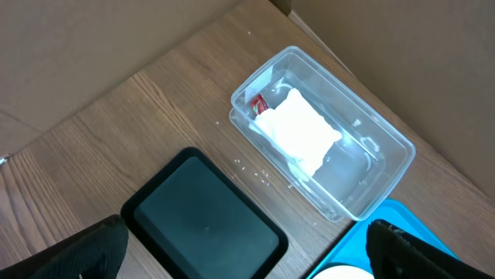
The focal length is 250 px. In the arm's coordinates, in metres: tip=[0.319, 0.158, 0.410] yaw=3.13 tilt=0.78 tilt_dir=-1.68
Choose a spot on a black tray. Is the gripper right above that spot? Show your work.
Black tray: pixel (210, 236)
Going straight down, the gripper lands at: (225, 224)
Offset right in the image ≈ -0.027 m
Offset up in the image ≈ -0.022 m
Image right, in the arm's axes = (cos(yaw), sin(yaw)) = (cos(3.13), sin(3.13)) = (-1.000, 0.012)
Image up, in the arm's axes = (-sin(yaw), cos(yaw)) = (-0.012, -1.000)
Move = offset right × image right + offset up × image up = -0.027 × (-1.000, 0.012) + (-0.022) × (-0.012, -1.000) = (0.027, 0.022) m
New position = tip + move = (0.319, 0.158) + (0.027, 0.022) = (0.346, 0.180) m
Length of the move = √(0.027² + 0.022²) = 0.035 m
Lined up (within 0.02 m)? 0.035 ≥ 0.02, so no
